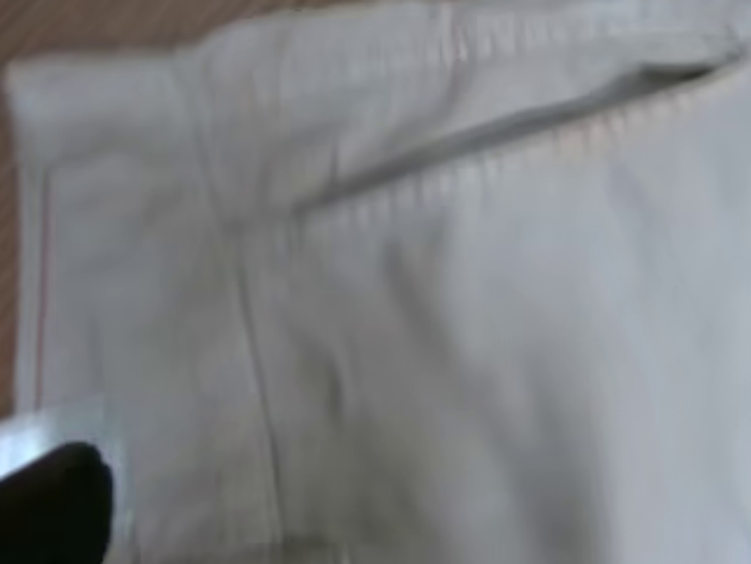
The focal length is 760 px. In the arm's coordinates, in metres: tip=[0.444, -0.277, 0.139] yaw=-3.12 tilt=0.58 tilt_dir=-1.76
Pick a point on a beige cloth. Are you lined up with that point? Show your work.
Beige cloth: at (469, 354)
Going straight down, the gripper lands at: (379, 386)
Offset right in the picture ≈ 0.024 m
Offset up in the picture ≈ 0.008 m
Picture right, in the arm's axes = (cos(yaw), sin(yaw)) = (cos(-3.12), sin(-3.12)) = (-1.000, -0.022)
Picture up, in the arm's axes = (-sin(yaw), cos(yaw)) = (0.022, -1.000)
Move = offset right × picture right + offset up × picture up = 0.024 × (-1.000, -0.022) + 0.008 × (0.022, -1.000) = (-0.024, -0.009) m
Goal = tip + move = (0.444, -0.277) + (-0.024, -0.009) = (0.420, -0.286) m
Length of the move = √((-0.024)² + (-0.009)²) = 0.026 m
Lined up (within 0.02 m)? 0.026 ≥ 0.02, so no
